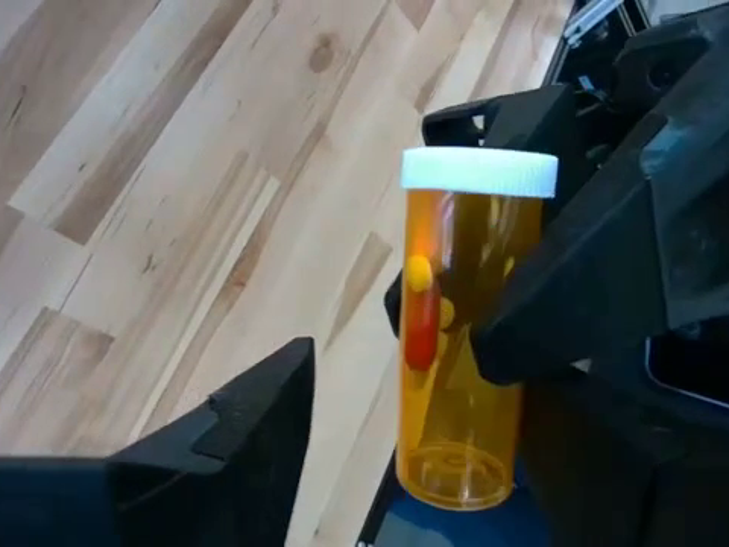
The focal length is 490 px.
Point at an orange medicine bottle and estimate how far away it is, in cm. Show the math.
Location: (479, 189)
Opposite edges: (473, 510), (479, 148)
Span in pixels = √((479 − 473)² + (510 − 148)²) = 362 px
Real span ≈ 6.5 cm
Distance from the camera = focal length × real span / span in pixels = 490 × 6.5 / 362 = 8.8 cm
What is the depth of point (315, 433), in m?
0.405
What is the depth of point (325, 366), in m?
0.408
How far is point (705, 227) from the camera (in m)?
0.092
